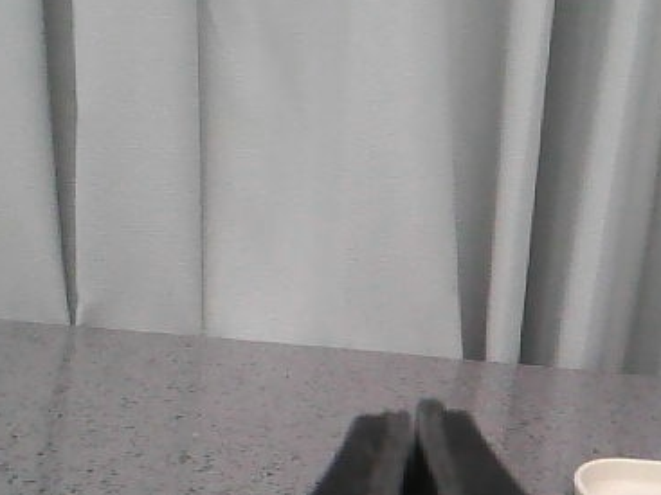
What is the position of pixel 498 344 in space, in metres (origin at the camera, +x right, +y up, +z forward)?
(0.126, -0.073, 0.653)

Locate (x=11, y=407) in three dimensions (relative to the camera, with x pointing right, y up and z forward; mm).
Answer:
(-169, -86, 489)

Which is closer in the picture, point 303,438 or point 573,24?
point 303,438

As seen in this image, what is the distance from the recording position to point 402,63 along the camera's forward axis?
608 mm

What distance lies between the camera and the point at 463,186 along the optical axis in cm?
64.4

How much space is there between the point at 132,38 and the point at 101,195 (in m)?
0.107

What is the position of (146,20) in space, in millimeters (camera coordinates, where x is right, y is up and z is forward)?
(-119, 148, 598)

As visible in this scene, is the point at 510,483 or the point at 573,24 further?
the point at 573,24

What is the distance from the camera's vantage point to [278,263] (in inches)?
25.41

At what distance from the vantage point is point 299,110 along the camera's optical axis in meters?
0.629

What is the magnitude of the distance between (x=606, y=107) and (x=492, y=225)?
0.388 feet

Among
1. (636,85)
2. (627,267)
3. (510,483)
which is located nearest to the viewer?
(510,483)

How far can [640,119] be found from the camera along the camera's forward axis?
0.632 meters

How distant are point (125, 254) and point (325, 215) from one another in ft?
0.464

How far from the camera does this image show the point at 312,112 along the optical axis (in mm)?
626

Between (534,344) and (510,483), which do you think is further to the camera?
(534,344)

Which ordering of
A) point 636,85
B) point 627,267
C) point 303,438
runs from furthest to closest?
1. point 627,267
2. point 636,85
3. point 303,438

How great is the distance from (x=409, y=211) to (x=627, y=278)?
18.3 centimetres

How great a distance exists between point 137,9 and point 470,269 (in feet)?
0.956

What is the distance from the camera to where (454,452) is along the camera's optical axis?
0.104 m

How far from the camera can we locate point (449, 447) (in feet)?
0.347

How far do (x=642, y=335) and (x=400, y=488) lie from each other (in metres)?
0.625

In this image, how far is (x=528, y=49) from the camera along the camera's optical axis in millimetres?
610
